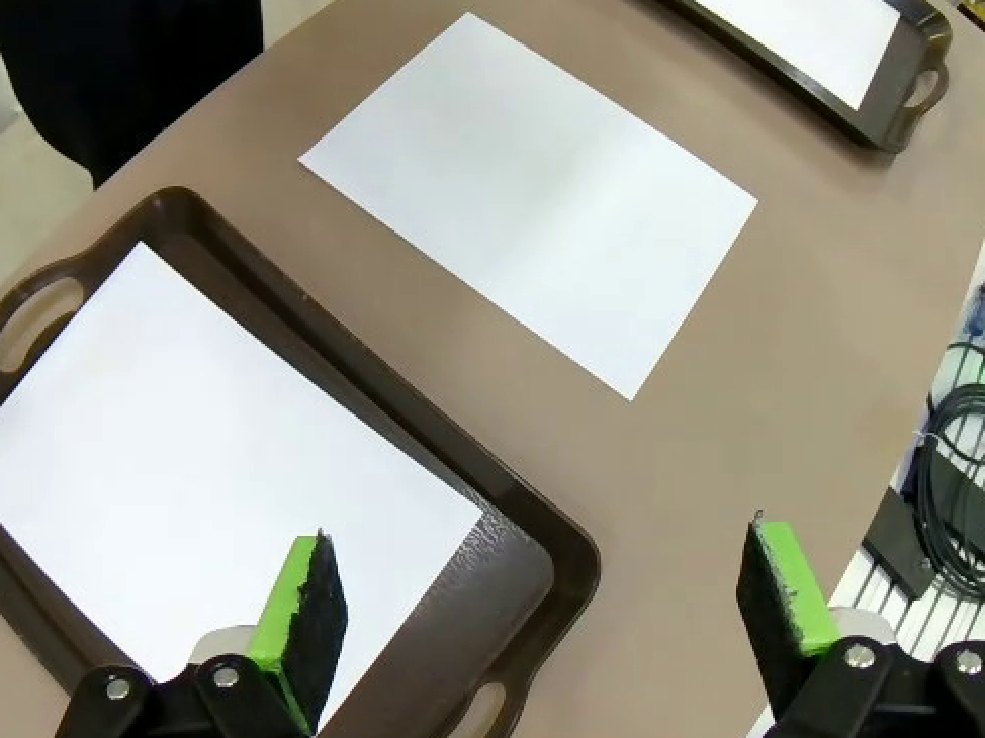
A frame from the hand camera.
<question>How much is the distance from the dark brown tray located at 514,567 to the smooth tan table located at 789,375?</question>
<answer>Approximately 24.8 cm.</answer>
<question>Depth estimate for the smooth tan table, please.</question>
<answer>Approximately 51.8 cm.</answer>
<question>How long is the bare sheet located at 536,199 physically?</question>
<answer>Approximately 29.6 cm.</answer>
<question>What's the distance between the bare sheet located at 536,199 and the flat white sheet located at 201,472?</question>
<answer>Approximately 30.4 cm.</answer>
